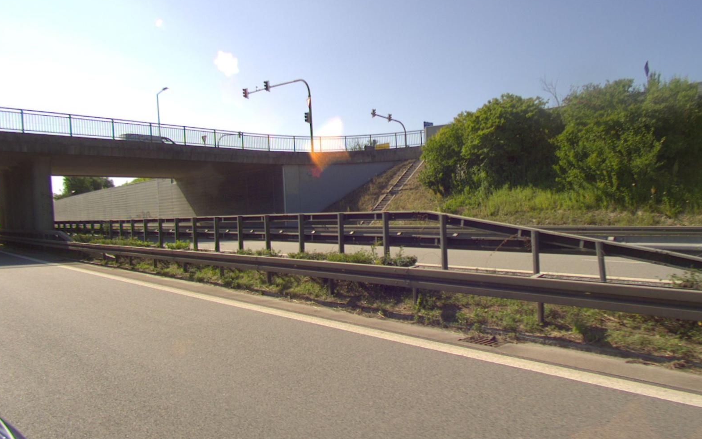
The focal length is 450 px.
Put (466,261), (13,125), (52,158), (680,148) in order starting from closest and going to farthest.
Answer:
(466,261) < (680,148) < (13,125) < (52,158)

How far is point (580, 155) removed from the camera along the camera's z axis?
21.2 metres

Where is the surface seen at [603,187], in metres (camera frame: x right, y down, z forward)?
(11.69, -1.42, 20.22)

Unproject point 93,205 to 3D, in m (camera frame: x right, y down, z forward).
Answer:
(-44.58, -2.41, 79.31)

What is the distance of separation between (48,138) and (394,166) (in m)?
22.5

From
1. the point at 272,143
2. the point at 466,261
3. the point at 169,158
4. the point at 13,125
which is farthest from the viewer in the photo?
the point at 272,143

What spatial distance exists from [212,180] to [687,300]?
42.7 metres

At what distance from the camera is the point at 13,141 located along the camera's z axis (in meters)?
23.5

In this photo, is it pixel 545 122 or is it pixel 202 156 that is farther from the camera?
pixel 202 156

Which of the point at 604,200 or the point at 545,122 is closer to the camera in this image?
the point at 604,200

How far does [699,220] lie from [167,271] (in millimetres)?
19426

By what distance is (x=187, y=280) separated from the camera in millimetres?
12006

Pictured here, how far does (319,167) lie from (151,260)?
76.2 feet

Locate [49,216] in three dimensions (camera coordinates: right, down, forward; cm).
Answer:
(-1732, -16, 2637)

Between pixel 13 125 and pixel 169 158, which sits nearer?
pixel 13 125

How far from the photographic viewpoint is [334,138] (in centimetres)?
3625

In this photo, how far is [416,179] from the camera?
31.8 metres

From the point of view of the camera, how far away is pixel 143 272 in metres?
14.2

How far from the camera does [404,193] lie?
30821mm

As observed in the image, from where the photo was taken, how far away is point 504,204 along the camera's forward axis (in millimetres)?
23405

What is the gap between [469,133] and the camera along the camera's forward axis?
26.4 meters

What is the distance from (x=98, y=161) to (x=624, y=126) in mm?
29433

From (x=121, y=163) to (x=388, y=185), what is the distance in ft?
59.1
